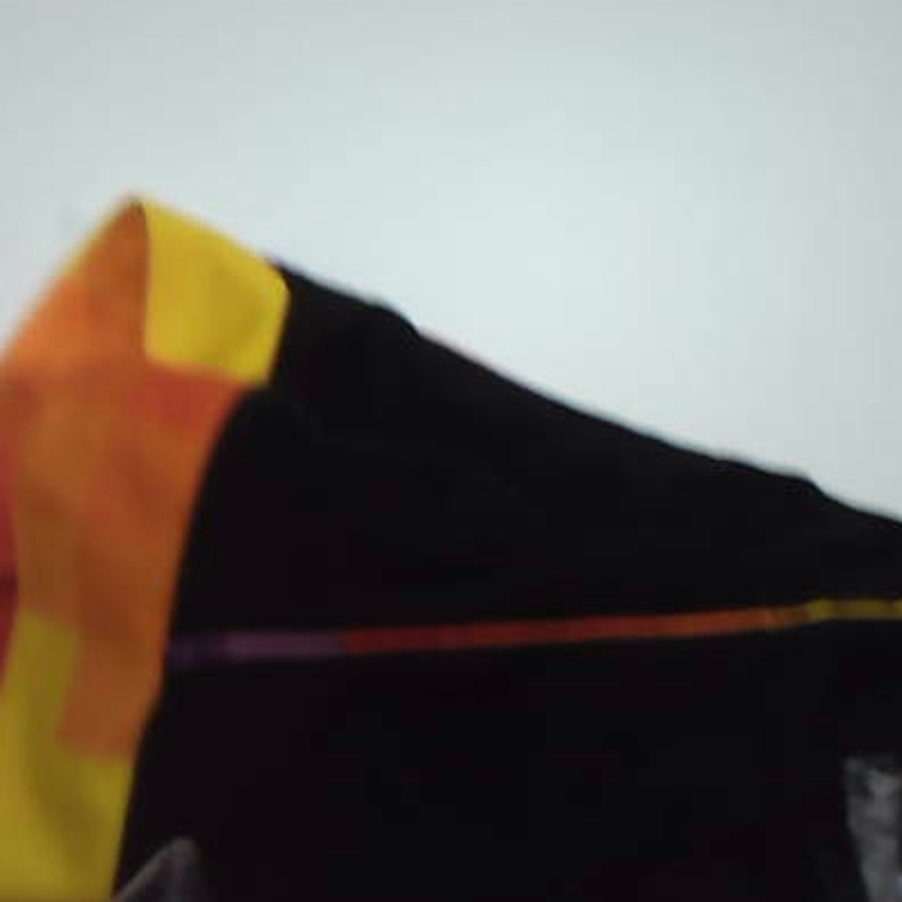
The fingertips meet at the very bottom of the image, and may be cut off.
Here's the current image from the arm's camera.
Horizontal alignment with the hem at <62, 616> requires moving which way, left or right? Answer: left
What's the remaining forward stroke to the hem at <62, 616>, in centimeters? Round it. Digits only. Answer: 9
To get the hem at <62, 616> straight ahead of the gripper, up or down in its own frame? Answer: down
